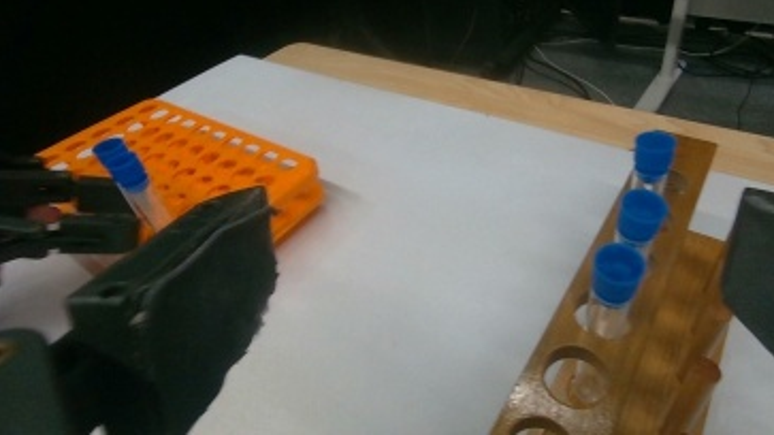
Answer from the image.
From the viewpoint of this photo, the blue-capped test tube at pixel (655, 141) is 0.20 m away.
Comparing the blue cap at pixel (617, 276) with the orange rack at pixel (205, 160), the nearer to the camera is the blue cap.
